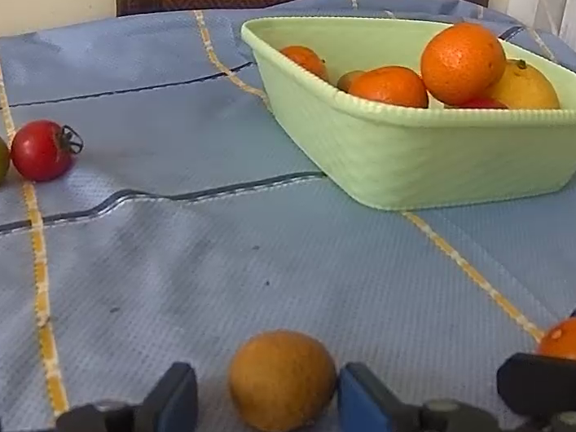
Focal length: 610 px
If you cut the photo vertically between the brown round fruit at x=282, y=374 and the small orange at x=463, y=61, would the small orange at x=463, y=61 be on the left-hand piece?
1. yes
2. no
2. no

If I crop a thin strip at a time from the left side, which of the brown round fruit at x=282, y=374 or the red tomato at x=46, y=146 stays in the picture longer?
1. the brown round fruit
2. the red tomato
1. the brown round fruit

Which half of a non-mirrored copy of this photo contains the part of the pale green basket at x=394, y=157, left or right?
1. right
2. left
1. right

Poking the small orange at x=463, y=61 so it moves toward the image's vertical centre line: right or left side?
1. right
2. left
1. right

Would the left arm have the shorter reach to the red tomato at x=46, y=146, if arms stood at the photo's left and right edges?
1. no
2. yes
2. yes

